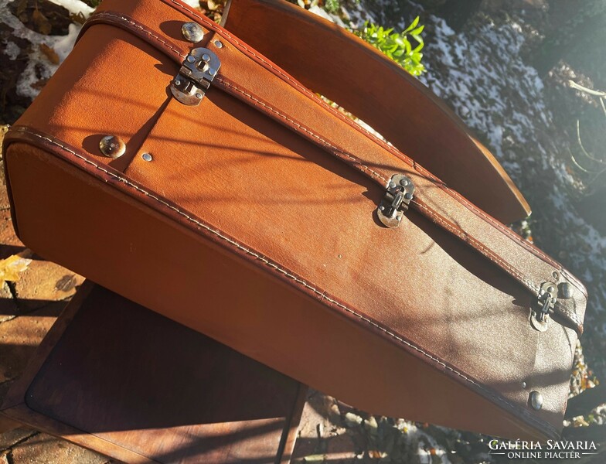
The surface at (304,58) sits 30 in from the camera.
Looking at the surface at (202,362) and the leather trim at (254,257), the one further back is the surface at (202,362).
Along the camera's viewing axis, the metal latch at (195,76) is 23 in out.
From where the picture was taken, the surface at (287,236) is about 23 in away.
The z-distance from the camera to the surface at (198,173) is 22 in.
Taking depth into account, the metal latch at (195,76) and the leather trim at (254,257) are 7 in apart.
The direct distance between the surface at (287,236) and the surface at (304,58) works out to 12 in.
